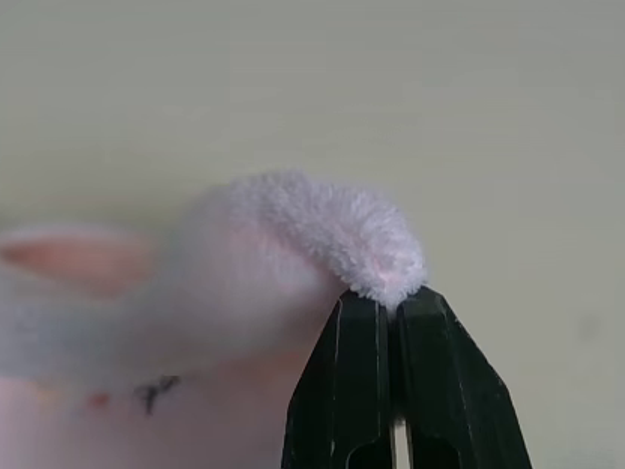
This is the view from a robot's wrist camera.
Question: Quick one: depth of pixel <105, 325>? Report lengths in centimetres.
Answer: 18.1 cm

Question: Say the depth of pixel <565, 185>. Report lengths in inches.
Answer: 12.2 in

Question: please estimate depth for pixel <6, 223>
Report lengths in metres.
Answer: 0.235 m

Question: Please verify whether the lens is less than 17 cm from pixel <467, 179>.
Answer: no

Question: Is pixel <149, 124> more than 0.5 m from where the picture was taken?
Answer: no

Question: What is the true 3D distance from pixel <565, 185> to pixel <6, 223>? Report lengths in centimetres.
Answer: 26.6 cm

